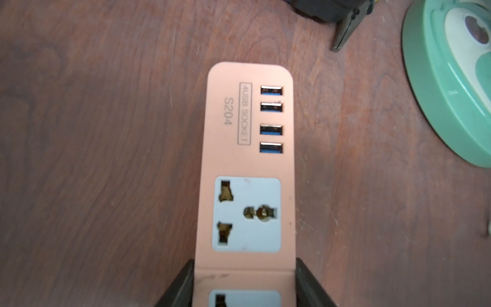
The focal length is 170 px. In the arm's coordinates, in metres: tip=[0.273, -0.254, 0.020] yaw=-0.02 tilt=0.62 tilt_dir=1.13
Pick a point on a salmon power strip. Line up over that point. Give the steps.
Salmon power strip: at (247, 159)
Spot straight below the gripper: (236, 242)
Error right in the picture: about -0.003 m
Error up in the picture: about 0.047 m
Picture right, in the arm's axes = (cos(yaw), sin(yaw)) = (cos(-0.02), sin(-0.02)) = (1.000, -0.020)
Picture up, in the arm's axes = (-sin(yaw), cos(yaw)) = (0.020, 1.000)
Move = error right * picture right + error up * picture up = -0.003 * (1.000, -0.020) + 0.047 * (0.020, 1.000) = (-0.002, 0.047) m
New position = tip + move = (0.273, -0.254) + (-0.002, 0.047) = (0.271, -0.207) m
Length of the move = sqrt((-0.002)^2 + 0.047^2) = 0.047 m
Lined up before the move (within 0.02 m)? 0.047 >= 0.02, so no
